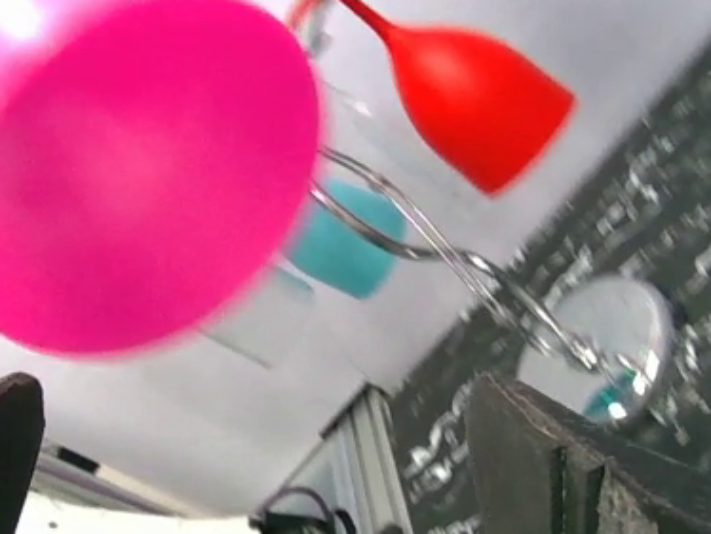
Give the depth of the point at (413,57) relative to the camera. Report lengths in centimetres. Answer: The range from the camera to the point at (413,57) is 45.3 centimetres.
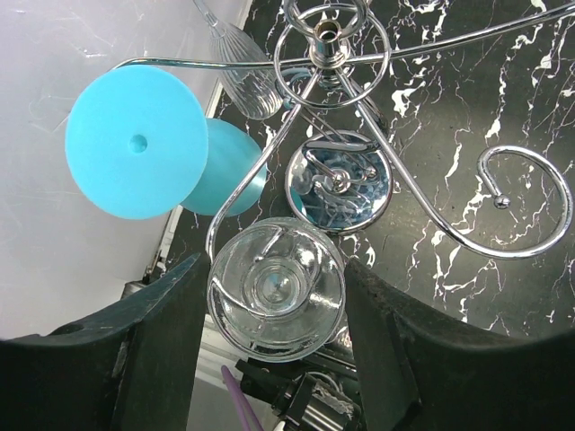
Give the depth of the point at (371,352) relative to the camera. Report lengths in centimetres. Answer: The range from the camera to the point at (371,352) is 9.7 centimetres.
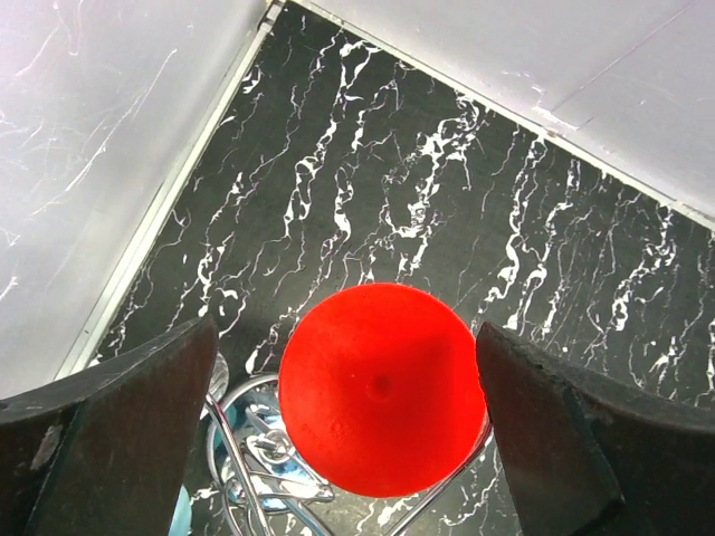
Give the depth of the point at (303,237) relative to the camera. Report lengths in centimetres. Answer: The range from the camera to the point at (303,237) is 50.3 centimetres.
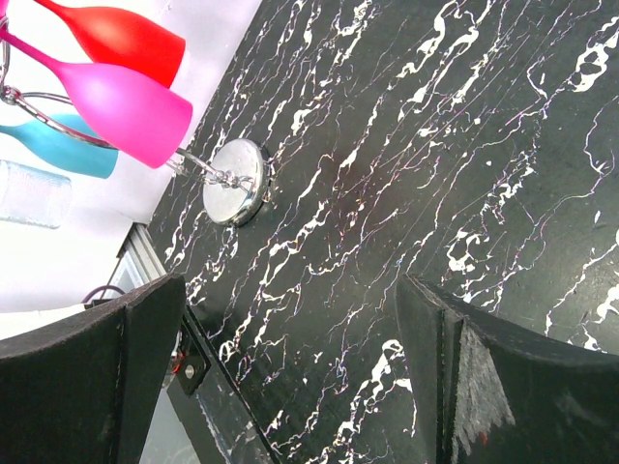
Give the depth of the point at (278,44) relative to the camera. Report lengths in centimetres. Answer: The range from the camera to the point at (278,44) is 62.5 centimetres.
